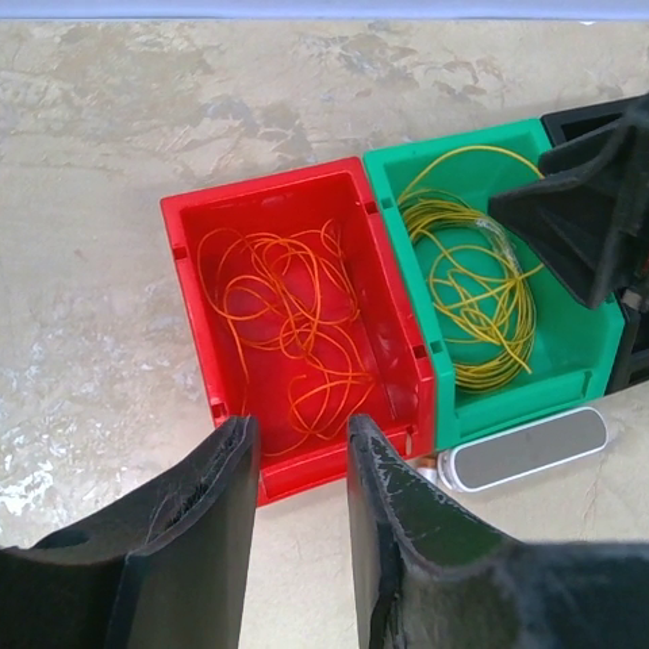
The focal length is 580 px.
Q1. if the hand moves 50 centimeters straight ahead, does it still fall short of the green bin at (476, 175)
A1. No.

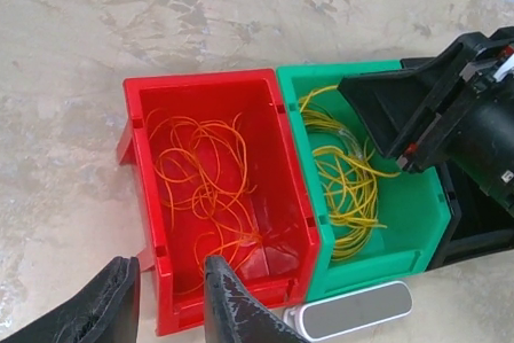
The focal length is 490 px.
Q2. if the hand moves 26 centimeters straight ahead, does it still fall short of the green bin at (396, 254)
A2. No.

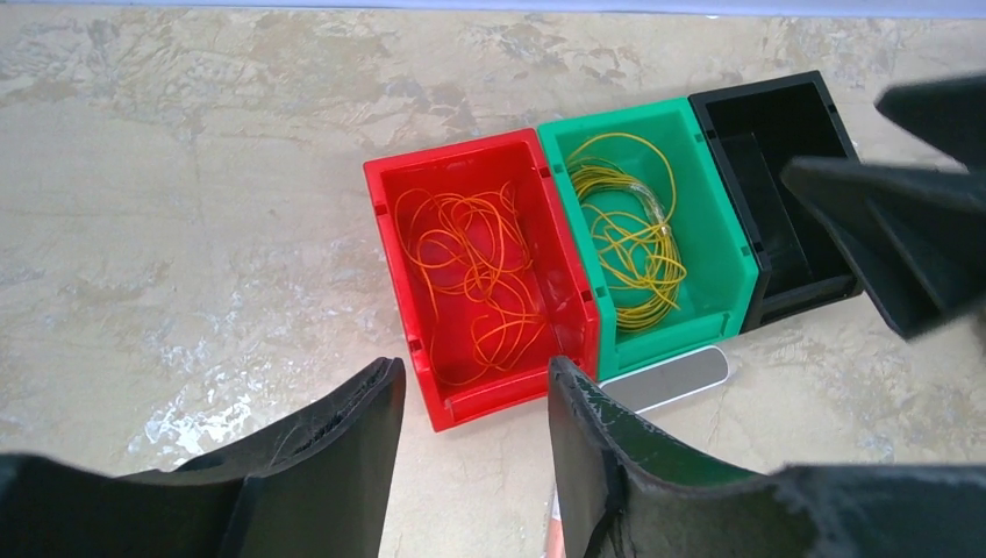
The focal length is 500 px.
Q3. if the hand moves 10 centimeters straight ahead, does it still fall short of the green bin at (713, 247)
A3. Yes.

